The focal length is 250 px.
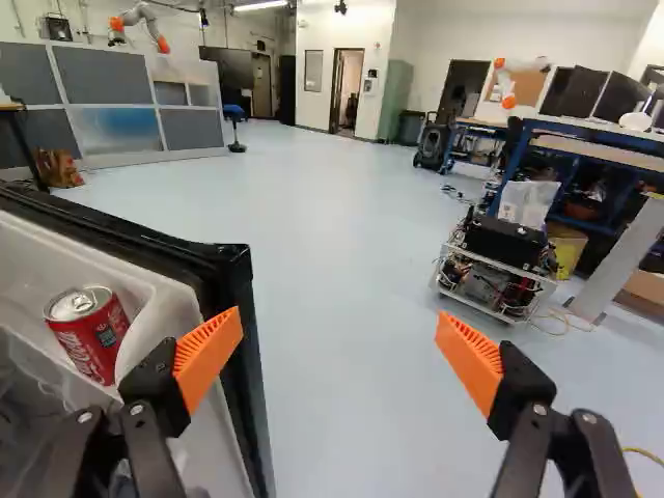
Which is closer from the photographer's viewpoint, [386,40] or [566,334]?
[566,334]

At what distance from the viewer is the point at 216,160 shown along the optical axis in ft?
12.034

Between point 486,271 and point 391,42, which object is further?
point 391,42

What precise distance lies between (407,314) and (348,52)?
8003 millimetres

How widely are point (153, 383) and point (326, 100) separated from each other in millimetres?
8763

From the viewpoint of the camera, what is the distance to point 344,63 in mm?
6843

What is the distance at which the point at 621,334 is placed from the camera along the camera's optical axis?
4.506ft

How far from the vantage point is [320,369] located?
1018 mm

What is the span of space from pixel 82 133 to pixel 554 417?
13.227ft

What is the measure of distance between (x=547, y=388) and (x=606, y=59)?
25.556 ft

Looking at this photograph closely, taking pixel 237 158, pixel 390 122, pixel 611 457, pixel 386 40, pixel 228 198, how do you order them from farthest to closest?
pixel 390 122 → pixel 386 40 → pixel 237 158 → pixel 228 198 → pixel 611 457

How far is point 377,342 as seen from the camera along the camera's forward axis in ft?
3.839

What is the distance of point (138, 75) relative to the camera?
8.993 feet

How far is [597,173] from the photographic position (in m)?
1.865

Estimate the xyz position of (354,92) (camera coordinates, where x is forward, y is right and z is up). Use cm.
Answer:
(708.7, 36.2, 482.3)

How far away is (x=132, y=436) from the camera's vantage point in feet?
0.293

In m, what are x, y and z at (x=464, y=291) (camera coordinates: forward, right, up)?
(1.402, 0.695, -0.176)

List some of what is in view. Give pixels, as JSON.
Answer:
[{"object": "fridge door", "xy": [230, 275]}, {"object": "white-lettered red can", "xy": [84, 341]}]
